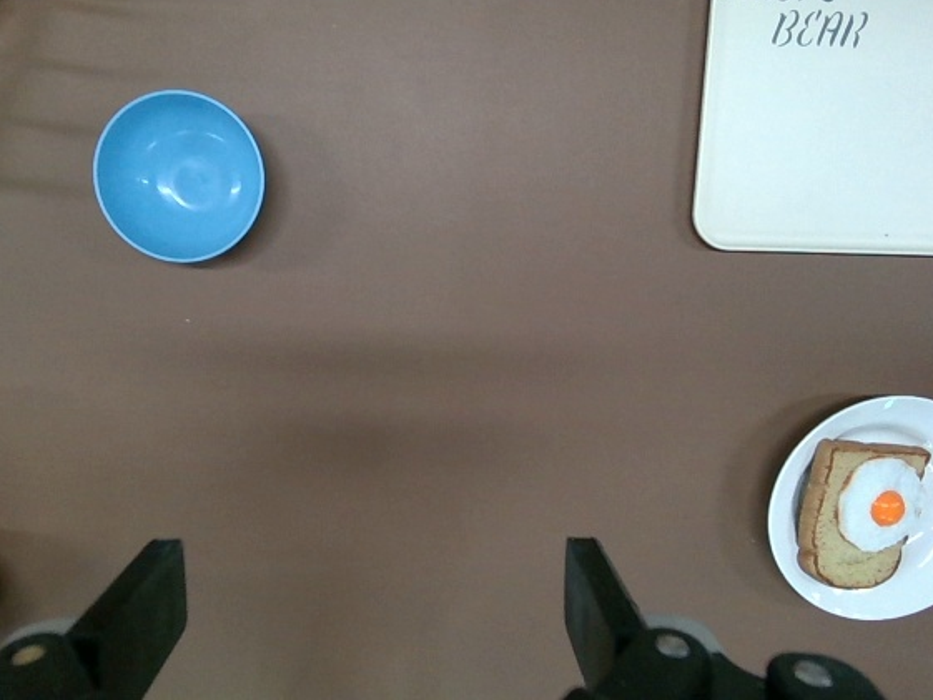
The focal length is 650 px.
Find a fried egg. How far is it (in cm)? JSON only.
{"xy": [880, 501], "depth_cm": 58.0}
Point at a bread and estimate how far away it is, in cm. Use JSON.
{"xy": [829, 557], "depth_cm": 58.8}
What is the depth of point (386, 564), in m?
0.614
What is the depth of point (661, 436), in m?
0.605
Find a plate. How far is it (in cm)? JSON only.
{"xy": [898, 418], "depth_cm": 58.7}
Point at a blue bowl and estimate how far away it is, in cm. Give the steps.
Location: (177, 160)
Edges: (178, 90), (178, 261)
Size in the image = 261 − 90 = 171 px
Physical size ≈ 13.5 cm
Depth = focal length × physical size ÷ size in the image = 650 × 13.5 ÷ 171 = 51.3 cm
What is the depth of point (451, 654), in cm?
63.0
